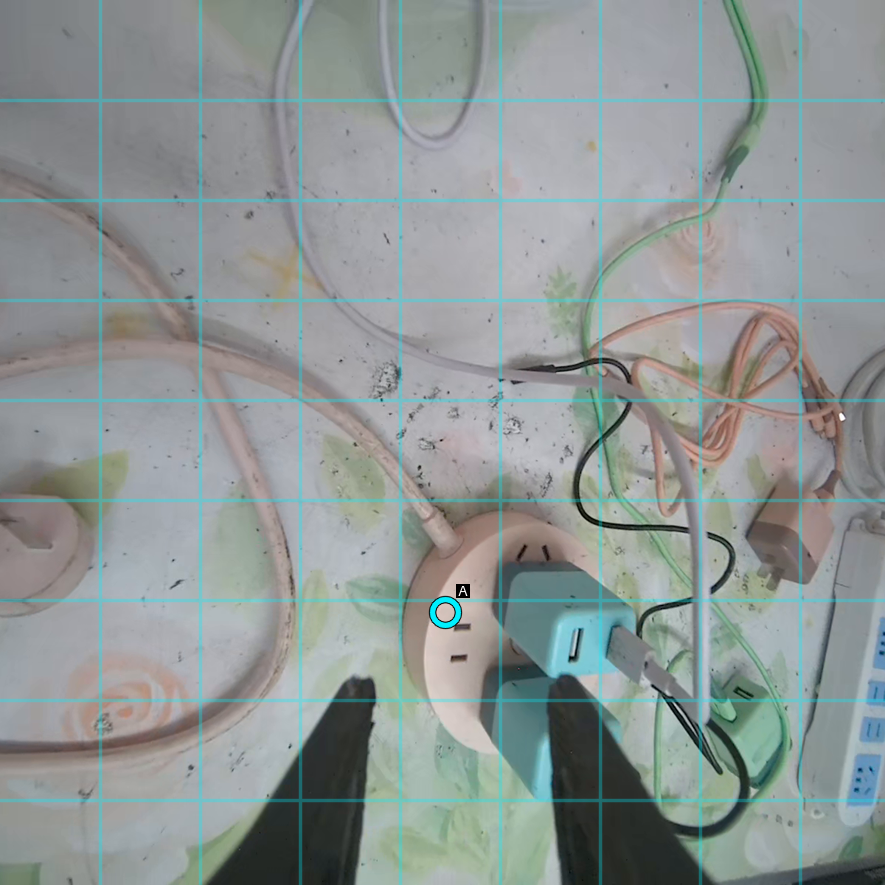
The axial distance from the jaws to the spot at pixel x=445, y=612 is 9.6 cm.
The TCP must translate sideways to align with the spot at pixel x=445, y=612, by 0.5 cm left.
